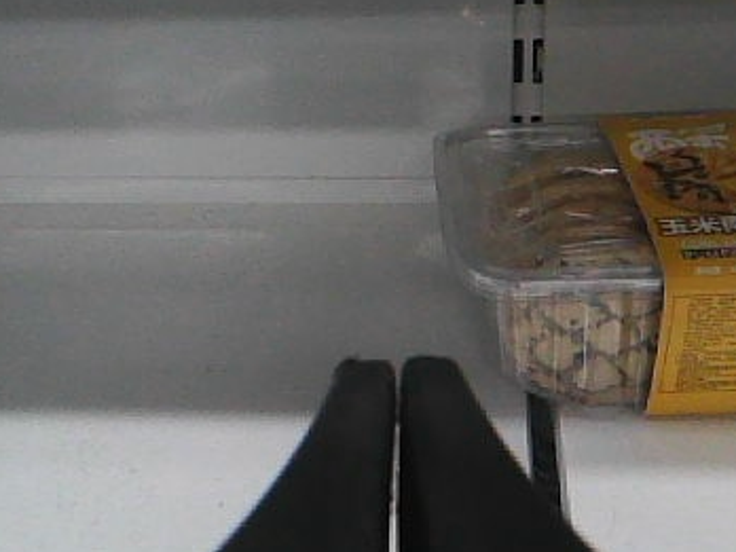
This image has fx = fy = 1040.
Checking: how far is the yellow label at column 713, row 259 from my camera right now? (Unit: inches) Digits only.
16.0
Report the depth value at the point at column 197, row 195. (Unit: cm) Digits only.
66.3
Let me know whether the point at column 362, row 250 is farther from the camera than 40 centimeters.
yes
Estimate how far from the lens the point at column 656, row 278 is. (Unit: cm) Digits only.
40.8
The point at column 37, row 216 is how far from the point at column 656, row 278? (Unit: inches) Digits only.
16.3
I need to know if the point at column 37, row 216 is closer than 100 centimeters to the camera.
yes
